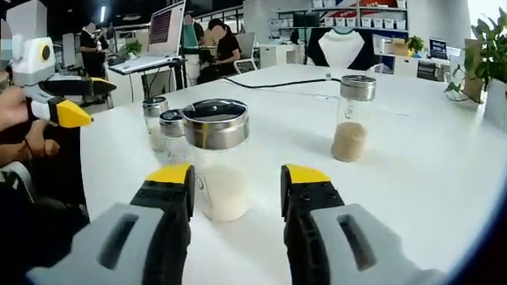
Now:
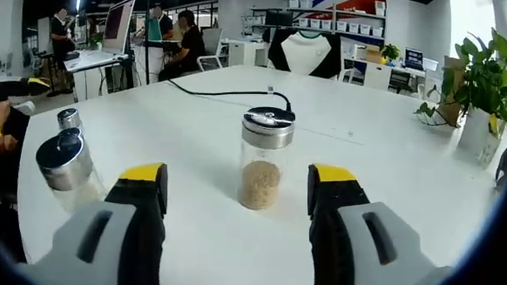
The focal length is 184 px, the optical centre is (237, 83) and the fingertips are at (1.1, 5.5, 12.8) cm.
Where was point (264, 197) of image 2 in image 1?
[356, 150]
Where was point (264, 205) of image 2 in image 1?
[354, 156]
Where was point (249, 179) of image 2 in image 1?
[342, 135]
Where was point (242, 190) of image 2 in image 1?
[336, 146]
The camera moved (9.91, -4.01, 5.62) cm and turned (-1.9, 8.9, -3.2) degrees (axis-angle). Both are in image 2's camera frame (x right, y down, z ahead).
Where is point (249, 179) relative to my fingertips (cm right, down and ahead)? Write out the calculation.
Match in image 1: (342, 135)
Lens distortion: too large to triangulate
Depth ≈ 18.5 cm
Right of the camera ≈ 1.3 cm
Down from the camera ≈ 10.7 cm
Offset = (right, down, depth) - fingertips = (1.3, 10.7, 18.5) - (1.1, 5.5, 12.8) = (0.2, 5.2, 5.7) cm
Is that point where the fingertips would close? no
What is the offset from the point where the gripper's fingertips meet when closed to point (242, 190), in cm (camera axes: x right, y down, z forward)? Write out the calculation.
Match in image 1: (336, 146)
Lens distortion: too large to triangulate
Depth ≈ 19.6 cm
Right of the camera ≈ 0.6 cm
Down from the camera ≈ 13.0 cm
Offset = (right, down, depth) - fingertips = (0.6, 13.0, 19.6) - (1.1, 5.5, 12.8) = (-0.5, 7.5, 6.8) cm
Is that point where the fingertips would close? no
